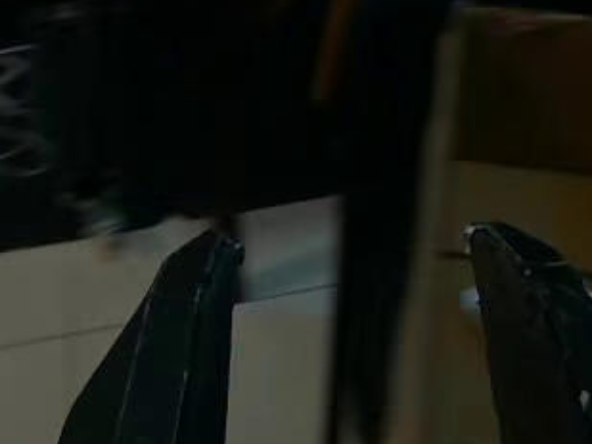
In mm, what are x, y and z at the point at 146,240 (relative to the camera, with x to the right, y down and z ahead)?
(-225, 25, 1189)

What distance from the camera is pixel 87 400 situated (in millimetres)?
79

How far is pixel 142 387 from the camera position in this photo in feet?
0.252

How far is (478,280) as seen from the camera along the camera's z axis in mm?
112

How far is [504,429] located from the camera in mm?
99

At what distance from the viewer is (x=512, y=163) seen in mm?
736

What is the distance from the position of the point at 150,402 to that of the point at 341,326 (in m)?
0.576

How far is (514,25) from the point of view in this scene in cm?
63.8

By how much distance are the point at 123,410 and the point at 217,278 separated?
0.023 m

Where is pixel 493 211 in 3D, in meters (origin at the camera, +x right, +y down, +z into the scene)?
(0.173, -0.010, 0.697)

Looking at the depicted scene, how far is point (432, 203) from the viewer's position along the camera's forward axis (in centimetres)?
47.3

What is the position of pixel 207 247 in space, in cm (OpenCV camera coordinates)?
(-1.1, 0.3, 10.0)

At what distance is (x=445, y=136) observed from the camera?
52.3cm

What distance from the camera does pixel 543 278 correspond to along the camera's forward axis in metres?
0.091
